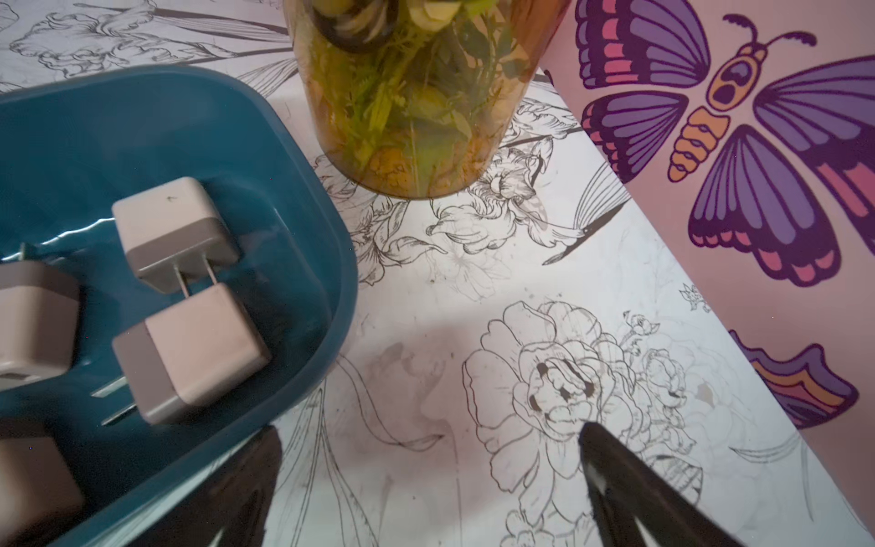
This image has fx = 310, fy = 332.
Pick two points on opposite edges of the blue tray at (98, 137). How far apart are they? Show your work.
Real size ≈ 17.3 cm
Edge pixels: (178, 67), (178, 484)
Size in pixels = 484 - 67 = 417 px
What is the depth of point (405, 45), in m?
0.131
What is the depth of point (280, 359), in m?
0.162
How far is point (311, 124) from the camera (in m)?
0.235
